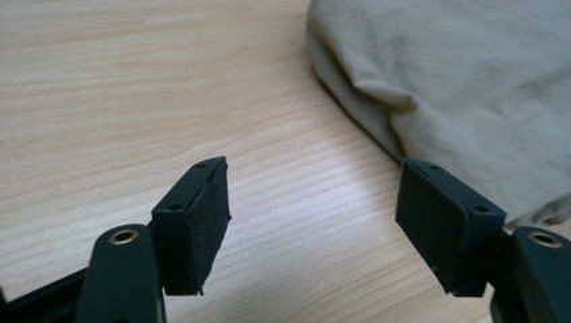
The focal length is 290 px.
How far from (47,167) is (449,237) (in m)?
0.19

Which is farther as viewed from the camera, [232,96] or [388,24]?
[232,96]

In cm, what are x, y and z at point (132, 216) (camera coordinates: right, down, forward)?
(-7.7, 2.7, 14.6)

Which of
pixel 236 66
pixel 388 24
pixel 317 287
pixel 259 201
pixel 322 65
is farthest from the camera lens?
pixel 236 66

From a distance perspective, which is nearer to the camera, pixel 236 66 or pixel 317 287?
pixel 317 287

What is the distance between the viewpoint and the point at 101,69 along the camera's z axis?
0.21 m

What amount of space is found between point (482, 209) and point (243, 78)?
0.608ft

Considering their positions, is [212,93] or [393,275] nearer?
[393,275]

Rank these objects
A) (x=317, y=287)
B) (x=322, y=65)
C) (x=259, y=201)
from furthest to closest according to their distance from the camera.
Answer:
(x=322, y=65) > (x=259, y=201) > (x=317, y=287)

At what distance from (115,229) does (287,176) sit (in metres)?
0.11

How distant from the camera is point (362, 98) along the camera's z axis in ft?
0.61

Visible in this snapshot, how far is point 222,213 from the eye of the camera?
0.297 feet

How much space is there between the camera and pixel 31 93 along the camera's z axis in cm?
18.9

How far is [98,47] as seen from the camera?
0.22 m

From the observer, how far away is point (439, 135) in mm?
148

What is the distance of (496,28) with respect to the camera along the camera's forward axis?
0.21 meters

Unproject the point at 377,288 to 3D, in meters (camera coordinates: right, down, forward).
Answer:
(0.043, 0.060, 0.137)

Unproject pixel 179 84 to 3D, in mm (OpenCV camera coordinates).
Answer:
(-76, -56, 209)

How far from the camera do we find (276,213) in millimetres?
155

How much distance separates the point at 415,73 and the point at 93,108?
0.20 metres

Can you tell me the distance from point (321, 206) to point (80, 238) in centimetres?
12.0

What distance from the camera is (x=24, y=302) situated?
0.191 ft

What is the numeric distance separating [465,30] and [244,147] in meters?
0.17
